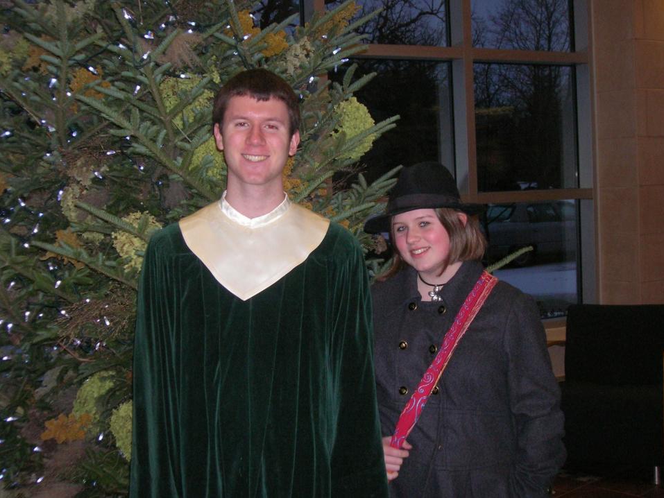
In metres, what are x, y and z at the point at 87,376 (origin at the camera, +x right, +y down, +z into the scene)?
(-0.70, 0.36, 2.04)

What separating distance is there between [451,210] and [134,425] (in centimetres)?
93

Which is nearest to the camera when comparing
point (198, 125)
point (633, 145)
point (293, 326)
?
point (293, 326)

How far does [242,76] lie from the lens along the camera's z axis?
1.59m

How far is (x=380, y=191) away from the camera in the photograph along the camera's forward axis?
7.26ft

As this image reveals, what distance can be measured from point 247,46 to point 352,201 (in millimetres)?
546

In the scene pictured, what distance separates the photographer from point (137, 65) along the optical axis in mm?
1751

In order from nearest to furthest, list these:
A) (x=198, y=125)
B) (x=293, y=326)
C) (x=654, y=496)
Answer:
(x=293, y=326)
(x=198, y=125)
(x=654, y=496)

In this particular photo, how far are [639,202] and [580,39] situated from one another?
147 centimetres

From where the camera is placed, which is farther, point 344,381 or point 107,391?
point 107,391

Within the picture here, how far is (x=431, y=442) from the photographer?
174 centimetres

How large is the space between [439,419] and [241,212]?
70 centimetres

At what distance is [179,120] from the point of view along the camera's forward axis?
189 centimetres

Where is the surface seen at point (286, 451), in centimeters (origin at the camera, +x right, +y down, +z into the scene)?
(-10, 43, 153)

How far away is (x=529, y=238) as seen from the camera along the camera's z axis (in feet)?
20.4

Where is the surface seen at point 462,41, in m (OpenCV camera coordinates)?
(1.01, -1.60, 5.52)

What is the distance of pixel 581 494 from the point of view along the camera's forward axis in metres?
4.20

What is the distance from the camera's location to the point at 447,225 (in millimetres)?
1828

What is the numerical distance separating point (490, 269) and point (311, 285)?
2.51ft

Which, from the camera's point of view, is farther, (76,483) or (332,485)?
(76,483)

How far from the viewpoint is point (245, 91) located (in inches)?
61.9

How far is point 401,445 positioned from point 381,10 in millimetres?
1414

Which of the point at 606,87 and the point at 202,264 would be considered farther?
the point at 606,87
